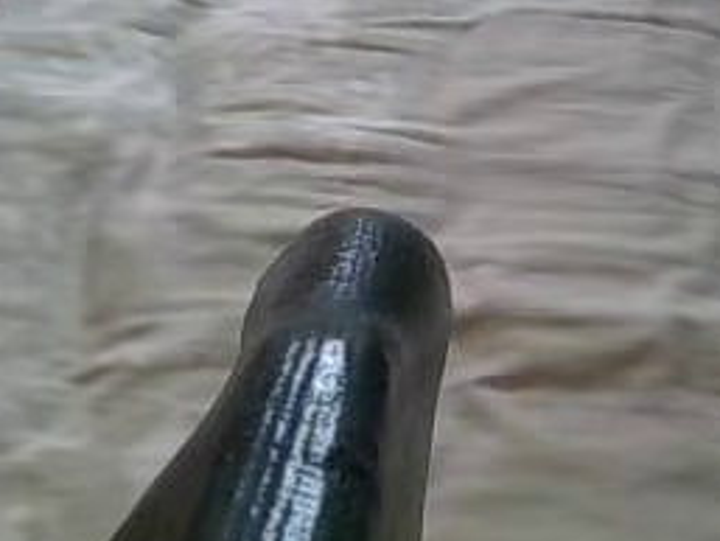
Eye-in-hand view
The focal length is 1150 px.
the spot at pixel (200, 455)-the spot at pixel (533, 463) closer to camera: the spot at pixel (200, 455)
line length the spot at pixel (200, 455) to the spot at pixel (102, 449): 35.1 centimeters
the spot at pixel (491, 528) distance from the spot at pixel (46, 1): 38.6 centimeters
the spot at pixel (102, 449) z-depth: 40.8 centimeters
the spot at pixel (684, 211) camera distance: 48.4 centimeters
